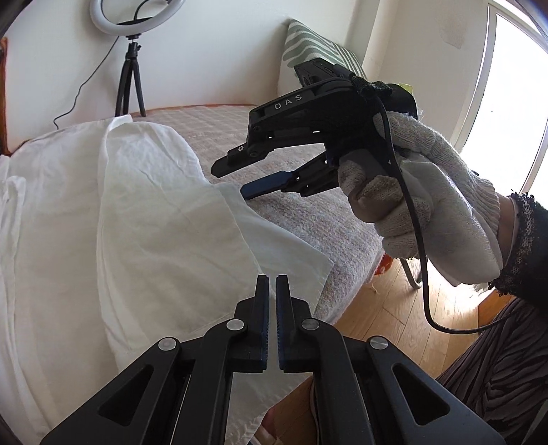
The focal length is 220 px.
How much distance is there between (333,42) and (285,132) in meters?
1.01

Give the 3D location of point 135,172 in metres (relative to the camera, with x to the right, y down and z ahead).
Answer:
(-0.148, -0.054, 0.195)

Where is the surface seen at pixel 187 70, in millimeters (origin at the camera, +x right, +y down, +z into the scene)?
(-250, -440, 485)

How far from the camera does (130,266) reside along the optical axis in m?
0.12

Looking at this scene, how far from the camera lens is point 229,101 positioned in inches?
26.20

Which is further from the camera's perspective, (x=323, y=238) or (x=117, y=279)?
(x=323, y=238)

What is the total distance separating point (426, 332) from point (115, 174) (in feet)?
2.83

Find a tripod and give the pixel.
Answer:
(134,45)

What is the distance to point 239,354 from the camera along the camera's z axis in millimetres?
64

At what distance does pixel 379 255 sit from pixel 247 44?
29.02 inches

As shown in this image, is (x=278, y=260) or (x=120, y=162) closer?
(x=278, y=260)

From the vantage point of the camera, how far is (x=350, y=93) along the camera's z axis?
122 mm

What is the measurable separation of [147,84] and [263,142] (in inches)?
20.73

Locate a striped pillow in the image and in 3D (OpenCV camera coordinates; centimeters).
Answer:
(316, 49), at (15.1, -61.5, 58.5)

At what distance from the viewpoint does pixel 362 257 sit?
0.19 m

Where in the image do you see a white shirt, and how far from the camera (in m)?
[141,216], 0.156 m

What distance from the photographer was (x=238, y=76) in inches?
24.18

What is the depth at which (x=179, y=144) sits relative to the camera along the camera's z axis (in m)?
0.25

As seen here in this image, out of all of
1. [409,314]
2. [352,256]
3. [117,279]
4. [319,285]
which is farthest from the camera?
[409,314]

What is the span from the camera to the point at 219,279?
0.435 ft
